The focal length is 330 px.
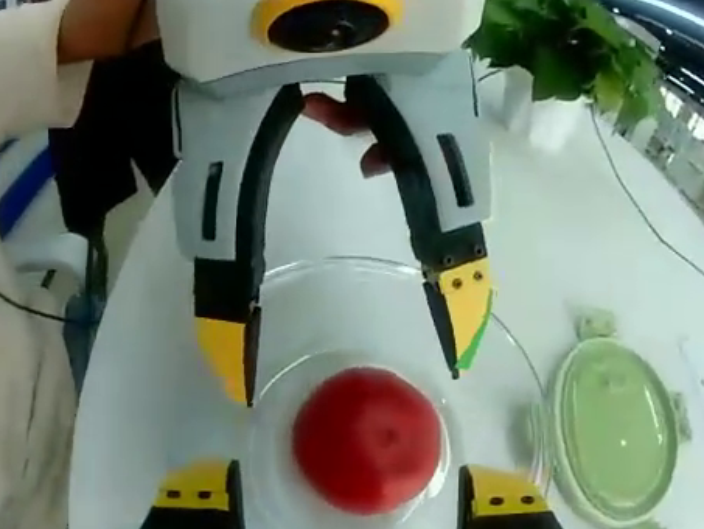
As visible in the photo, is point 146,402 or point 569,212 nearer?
point 146,402

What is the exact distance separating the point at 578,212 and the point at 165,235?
48.2cm

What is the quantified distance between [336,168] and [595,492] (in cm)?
37.7

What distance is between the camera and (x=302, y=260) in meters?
0.252

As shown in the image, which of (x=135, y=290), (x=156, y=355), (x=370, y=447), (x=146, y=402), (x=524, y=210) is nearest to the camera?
(x=370, y=447)

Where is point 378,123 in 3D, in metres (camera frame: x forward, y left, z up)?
(0.119, -0.010, 0.054)

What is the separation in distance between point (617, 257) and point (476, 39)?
0.384 metres

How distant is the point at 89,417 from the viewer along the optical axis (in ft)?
0.484

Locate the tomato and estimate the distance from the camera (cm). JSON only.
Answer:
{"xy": [367, 439], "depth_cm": 12.1}

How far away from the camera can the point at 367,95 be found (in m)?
0.112

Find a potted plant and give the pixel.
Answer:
(557, 38)

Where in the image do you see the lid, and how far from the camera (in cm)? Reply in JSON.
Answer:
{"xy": [611, 430], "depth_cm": 16.7}

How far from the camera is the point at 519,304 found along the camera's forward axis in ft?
0.795

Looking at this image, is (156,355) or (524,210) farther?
(524,210)

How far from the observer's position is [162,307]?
0.698ft

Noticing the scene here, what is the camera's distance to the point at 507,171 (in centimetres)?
40.2

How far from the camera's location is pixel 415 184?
120 mm

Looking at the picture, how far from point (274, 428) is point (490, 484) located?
4.98 inches

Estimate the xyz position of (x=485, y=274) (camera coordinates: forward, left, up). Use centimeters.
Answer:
(12.6, -5.4, -0.3)

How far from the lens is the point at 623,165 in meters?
0.599
